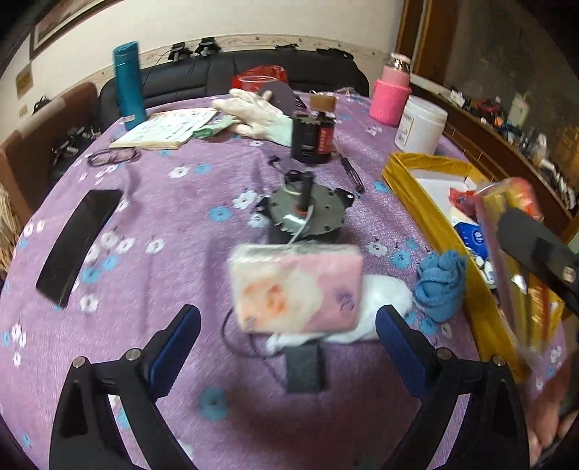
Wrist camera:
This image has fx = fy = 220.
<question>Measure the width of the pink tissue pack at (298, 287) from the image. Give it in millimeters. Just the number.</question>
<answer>74</answer>
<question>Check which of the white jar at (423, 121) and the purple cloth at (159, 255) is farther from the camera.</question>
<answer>white jar</answer>
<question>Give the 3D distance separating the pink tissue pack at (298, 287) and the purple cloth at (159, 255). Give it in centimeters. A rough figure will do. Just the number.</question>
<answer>14</answer>
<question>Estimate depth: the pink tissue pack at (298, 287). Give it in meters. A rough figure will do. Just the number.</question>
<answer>0.12</answer>
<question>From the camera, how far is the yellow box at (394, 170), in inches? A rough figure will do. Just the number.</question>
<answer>10</answer>
